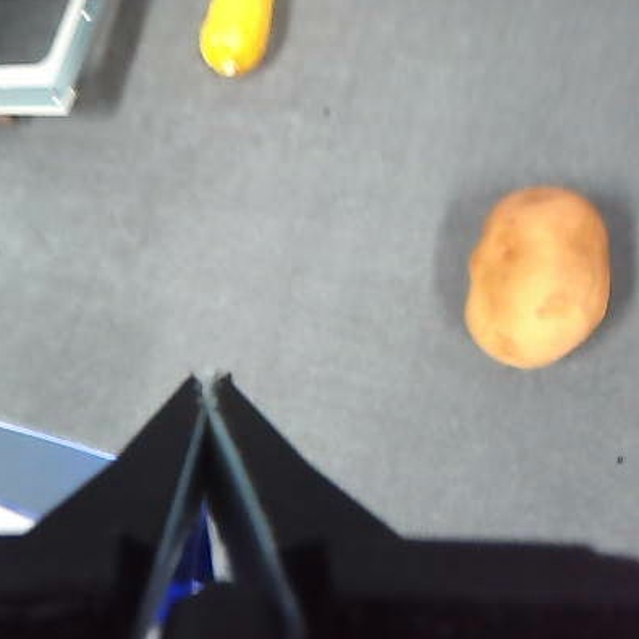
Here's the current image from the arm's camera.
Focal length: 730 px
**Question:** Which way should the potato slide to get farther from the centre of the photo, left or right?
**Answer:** right

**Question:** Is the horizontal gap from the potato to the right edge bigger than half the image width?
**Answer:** no

